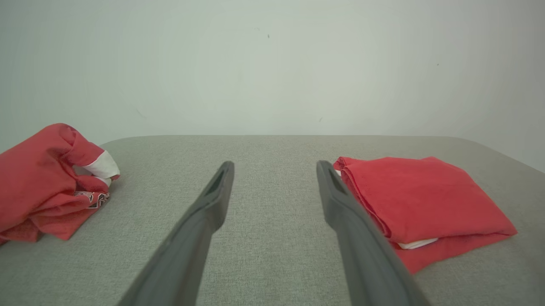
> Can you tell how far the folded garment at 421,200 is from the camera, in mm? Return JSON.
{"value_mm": 253}
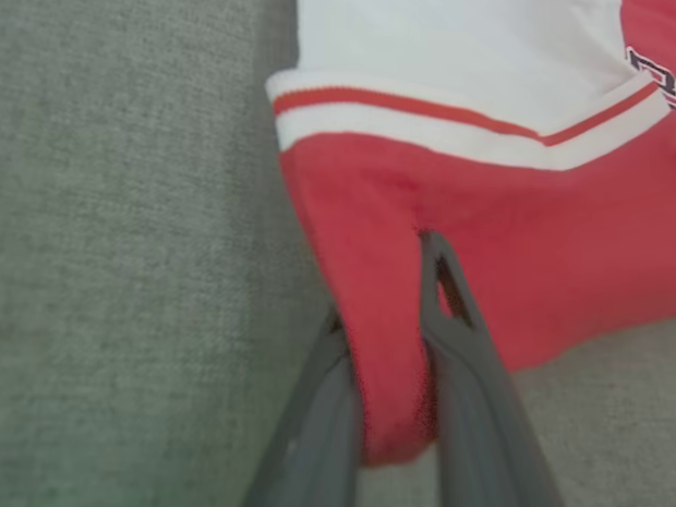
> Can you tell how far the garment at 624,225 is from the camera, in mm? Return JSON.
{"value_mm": 157}
